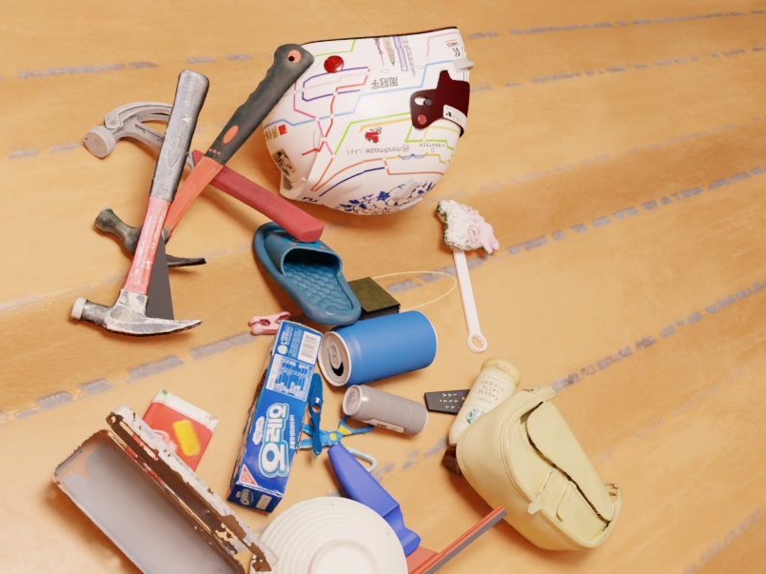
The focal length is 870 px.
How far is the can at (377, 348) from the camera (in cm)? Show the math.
Opposite edges: (318, 362), (436, 333)
Actual span ≈ 15.5 cm
Apparent span = √((436 - 318)² + (362 - 333)²) = 122 px
Distance from the camera = focal length · actual span / apparent span = 870 · 15.5 / 122 = 110.5 cm
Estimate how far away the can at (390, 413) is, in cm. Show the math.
Opposite edges: (343, 396), (426, 423)
Actual span ≈ 10.9 cm
Apparent span = √((426 - 343)² + (423 - 396)²) = 87 px
Distance from the camera = focal length · actual span / apparent span = 870 · 10.9 / 87 = 109.0 cm
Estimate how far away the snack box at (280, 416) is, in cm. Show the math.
Opposite edges: (299, 323), (251, 508)
Actual span ≈ 22.1 cm
Apparent span = √((299 - 251)² + (508 - 323)²) = 191 px
Distance from the camera = focal length · actual span / apparent span = 870 · 22.1 / 191 = 100.7 cm
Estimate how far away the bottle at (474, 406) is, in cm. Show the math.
Opposite edges: (507, 361), (448, 471)
Actual span ≈ 16.4 cm
Apparent span = √((507 - 448)² + (471 - 361)²) = 125 px
Distance from the camera = focal length · actual span / apparent span = 870 · 16.4 / 125 = 114.1 cm
